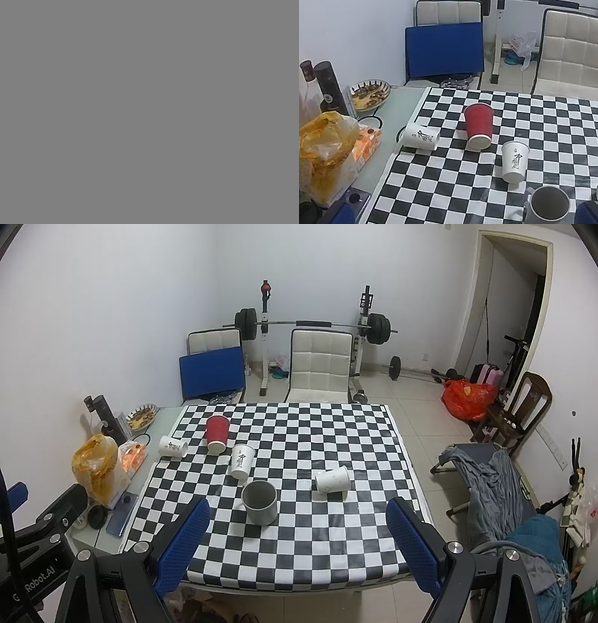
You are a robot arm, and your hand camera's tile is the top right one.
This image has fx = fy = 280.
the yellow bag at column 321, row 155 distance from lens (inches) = 19.2
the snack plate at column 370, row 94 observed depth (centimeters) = 98.0
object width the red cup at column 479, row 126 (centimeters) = 7.6
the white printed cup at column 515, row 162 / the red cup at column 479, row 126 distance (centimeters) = 15.2
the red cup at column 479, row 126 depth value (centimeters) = 76.0
